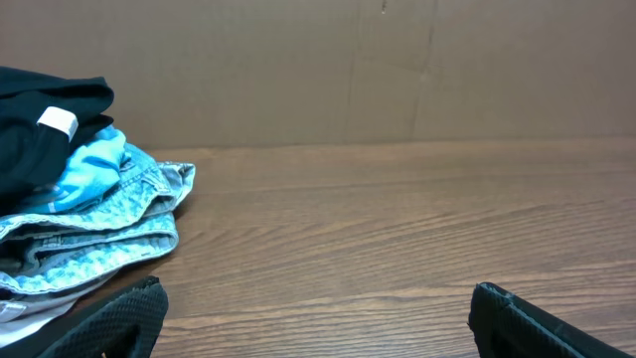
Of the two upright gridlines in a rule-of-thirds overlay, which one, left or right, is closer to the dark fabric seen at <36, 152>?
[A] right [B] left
[B]
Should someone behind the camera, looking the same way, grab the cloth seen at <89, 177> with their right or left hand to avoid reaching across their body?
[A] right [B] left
[B]
